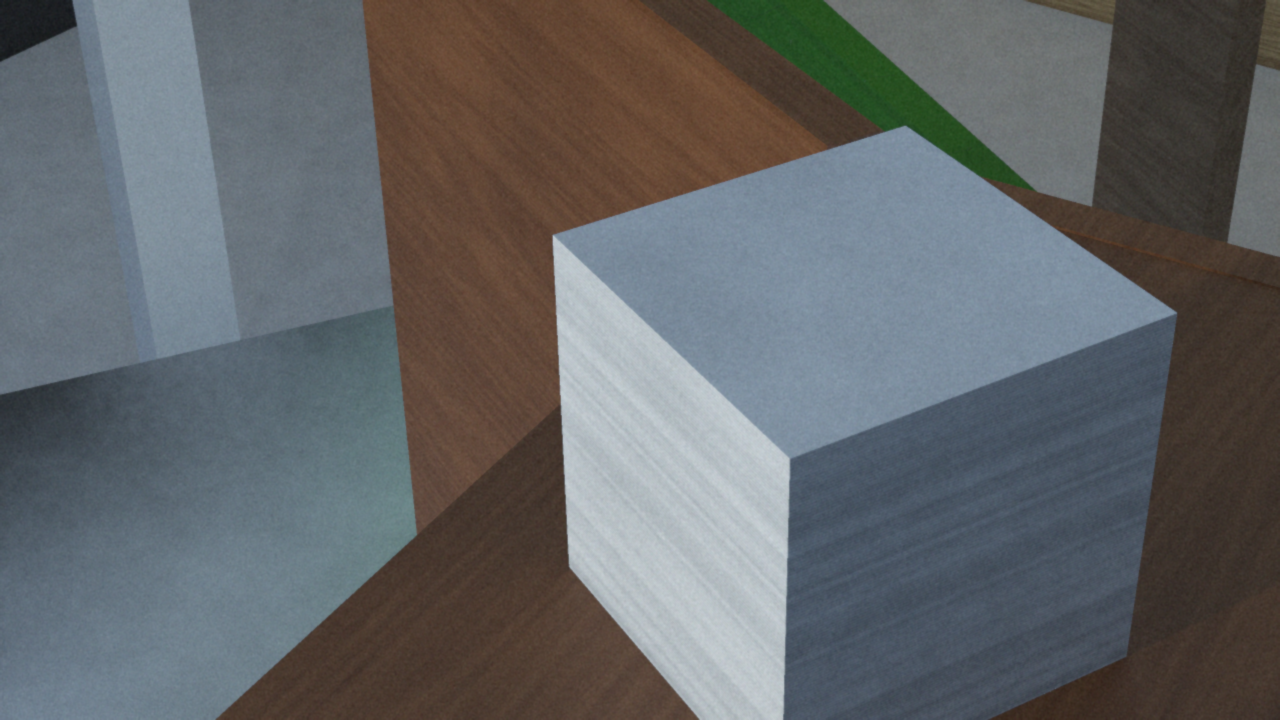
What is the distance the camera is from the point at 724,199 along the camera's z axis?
26.7 centimetres

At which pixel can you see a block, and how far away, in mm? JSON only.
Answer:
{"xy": [857, 439], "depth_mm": 226}

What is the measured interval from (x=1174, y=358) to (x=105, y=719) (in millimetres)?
717

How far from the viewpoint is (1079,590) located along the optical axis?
0.856 ft

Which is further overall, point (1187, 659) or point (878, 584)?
point (1187, 659)

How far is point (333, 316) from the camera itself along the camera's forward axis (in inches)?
104.89

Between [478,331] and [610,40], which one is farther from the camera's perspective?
[478,331]

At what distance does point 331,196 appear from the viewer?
9.550 feet

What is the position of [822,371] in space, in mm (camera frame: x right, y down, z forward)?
(20, 1, 235)

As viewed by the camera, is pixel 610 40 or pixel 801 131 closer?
pixel 801 131

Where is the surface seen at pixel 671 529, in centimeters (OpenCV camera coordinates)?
(0.4, 2.0, 25.6)

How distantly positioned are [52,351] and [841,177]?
2458 mm

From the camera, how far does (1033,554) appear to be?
252mm

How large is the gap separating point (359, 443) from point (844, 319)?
0.89 metres

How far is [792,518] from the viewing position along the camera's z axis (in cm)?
22.7

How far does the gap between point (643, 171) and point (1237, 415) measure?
175 mm

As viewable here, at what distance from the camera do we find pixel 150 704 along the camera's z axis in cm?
95.7

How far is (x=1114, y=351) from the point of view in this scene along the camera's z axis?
0.791ft
